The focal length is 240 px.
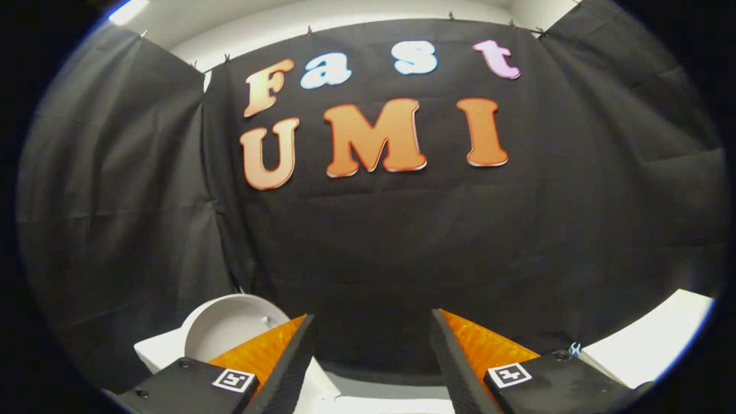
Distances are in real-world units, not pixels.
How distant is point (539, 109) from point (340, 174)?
3.322 ft

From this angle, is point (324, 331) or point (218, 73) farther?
point (218, 73)

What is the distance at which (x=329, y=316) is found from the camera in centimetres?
111.7

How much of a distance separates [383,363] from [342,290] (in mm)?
554

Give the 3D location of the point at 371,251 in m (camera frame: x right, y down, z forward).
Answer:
(0.014, 0.224, 1.043)

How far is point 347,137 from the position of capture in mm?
1057

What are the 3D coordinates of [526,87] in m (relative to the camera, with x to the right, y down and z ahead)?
(0.759, -0.674, 0.843)

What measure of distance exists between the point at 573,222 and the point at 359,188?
101.5 cm

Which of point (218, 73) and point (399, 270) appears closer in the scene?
point (399, 270)

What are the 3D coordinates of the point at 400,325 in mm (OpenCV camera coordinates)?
(154, 650, 1023)

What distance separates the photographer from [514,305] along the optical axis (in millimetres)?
884

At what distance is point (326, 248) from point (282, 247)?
0.837 feet

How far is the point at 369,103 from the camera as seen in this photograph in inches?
40.57

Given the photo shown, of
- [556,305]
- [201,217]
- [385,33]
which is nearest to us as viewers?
[556,305]

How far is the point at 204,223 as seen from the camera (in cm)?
123.0

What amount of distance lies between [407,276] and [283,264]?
2.059 ft

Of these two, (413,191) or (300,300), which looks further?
(300,300)

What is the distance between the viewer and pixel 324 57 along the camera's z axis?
109.6 cm

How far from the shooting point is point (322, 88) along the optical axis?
3.591 feet

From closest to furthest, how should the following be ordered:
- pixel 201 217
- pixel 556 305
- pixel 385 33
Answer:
pixel 556 305 → pixel 385 33 → pixel 201 217

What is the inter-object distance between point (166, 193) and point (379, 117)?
4.212ft

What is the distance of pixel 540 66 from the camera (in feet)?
2.638

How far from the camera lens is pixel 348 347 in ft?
3.604
